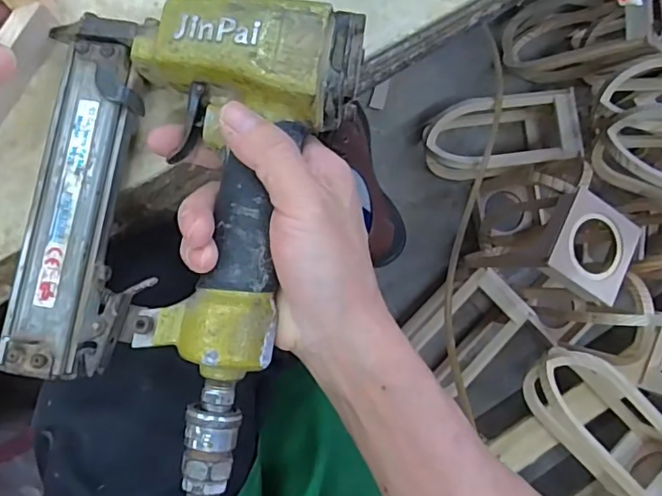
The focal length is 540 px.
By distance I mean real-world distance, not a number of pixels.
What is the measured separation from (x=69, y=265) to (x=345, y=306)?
13.0 cm

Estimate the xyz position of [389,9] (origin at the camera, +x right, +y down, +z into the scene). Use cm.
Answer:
(3.3, -13.5, 30.3)

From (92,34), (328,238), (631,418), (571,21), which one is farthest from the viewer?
(571,21)

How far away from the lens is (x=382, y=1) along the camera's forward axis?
303mm

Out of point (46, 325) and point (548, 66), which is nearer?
point (46, 325)

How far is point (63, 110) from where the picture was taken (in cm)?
25.7

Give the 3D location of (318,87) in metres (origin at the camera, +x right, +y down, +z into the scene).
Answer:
(-0.006, -0.072, 0.240)

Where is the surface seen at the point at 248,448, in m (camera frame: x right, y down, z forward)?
(-0.053, 0.129, 0.344)

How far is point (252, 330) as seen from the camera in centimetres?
23.0

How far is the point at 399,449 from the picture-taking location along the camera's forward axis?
249mm

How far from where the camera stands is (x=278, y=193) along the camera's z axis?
22.7cm

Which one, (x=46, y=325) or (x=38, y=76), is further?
(x=38, y=76)

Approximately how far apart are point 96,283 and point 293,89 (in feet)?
0.428

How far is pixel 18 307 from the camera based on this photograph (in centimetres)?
24.5

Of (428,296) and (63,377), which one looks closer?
(63,377)

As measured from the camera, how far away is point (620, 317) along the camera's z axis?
2.597 ft

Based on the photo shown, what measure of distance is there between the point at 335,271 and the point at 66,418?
0.176 m

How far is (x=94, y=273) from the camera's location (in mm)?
253

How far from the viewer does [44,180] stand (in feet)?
0.825

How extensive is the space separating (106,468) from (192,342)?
0.345ft

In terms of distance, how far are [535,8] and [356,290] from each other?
3.152 ft

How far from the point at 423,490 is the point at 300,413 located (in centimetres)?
12.4

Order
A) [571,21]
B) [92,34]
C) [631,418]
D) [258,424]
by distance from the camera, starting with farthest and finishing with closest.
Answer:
[571,21]
[631,418]
[258,424]
[92,34]
